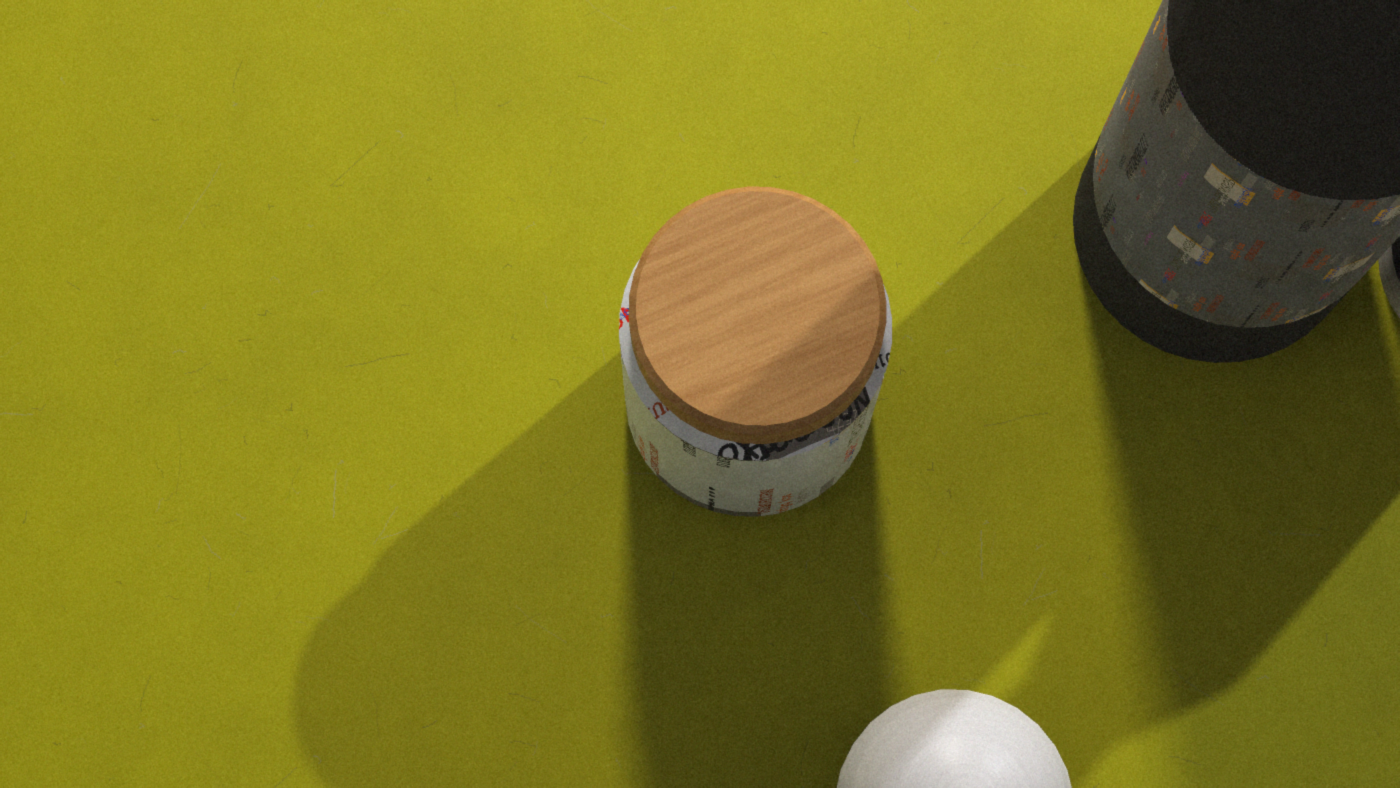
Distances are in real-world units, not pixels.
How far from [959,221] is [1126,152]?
0.097 meters

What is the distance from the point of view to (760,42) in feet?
2.581

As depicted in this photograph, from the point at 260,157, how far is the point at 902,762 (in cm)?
27.9

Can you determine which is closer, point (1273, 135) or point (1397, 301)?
point (1273, 135)

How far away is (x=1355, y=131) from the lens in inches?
22.38

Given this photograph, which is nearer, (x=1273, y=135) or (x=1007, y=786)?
(x=1273, y=135)

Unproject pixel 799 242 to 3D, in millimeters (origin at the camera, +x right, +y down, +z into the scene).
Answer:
(27, -40, 664)

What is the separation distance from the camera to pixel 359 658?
2.420ft

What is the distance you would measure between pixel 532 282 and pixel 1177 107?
226 mm

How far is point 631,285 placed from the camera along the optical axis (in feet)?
2.173

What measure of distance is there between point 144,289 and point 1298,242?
0.348 meters

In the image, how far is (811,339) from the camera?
2.155ft

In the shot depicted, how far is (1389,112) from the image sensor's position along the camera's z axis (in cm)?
55.5

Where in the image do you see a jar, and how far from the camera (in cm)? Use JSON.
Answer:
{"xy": [753, 350], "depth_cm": 65.6}

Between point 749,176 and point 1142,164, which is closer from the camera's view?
point 1142,164

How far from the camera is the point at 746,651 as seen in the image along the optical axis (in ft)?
2.424

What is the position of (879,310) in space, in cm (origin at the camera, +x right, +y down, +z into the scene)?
(4.8, -2.2, 65.9)

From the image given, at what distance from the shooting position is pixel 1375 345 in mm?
763
